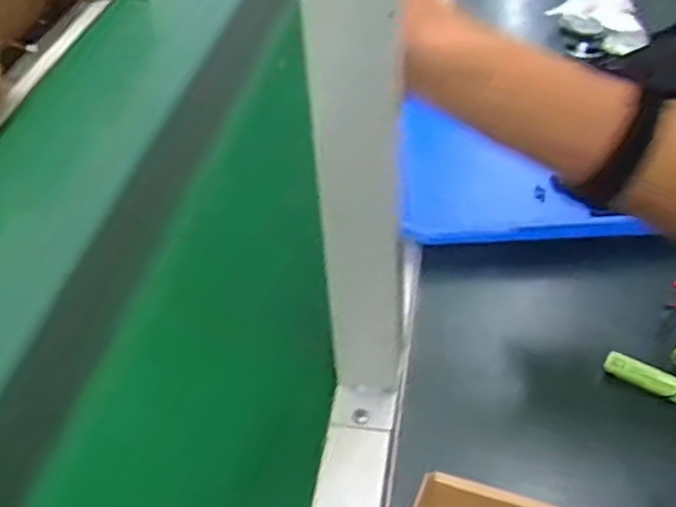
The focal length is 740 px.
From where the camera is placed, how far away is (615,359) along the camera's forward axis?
491mm

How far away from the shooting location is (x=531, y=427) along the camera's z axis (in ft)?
1.97

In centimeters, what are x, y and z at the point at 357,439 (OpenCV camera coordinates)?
(1.2, 11.7, 47.0)

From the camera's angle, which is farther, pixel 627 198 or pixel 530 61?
pixel 627 198

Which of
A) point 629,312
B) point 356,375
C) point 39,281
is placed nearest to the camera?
point 356,375

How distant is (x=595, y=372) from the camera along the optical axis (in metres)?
0.60

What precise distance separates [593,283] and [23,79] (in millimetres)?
659

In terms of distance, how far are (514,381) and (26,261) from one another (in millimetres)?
779

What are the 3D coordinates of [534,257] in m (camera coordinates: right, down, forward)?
(0.159, 0.003, 0.598)

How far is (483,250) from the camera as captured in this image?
601 millimetres

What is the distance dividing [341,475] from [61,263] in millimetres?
797

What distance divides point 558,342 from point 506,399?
0.06 meters

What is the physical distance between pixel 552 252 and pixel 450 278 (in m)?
0.08

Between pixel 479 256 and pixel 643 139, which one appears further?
pixel 479 256

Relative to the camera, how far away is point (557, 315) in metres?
0.60

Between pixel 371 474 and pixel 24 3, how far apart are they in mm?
740

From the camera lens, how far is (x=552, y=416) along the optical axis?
23.63 inches

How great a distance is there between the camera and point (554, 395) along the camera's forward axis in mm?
602

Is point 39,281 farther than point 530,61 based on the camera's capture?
Yes

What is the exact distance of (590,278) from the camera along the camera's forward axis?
59.3cm

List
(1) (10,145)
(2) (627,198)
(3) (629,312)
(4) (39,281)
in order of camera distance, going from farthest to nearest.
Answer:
(4) (39,281)
(1) (10,145)
(3) (629,312)
(2) (627,198)

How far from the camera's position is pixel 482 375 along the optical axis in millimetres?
607

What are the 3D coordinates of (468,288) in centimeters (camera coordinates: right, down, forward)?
(10.6, 2.8, 60.6)
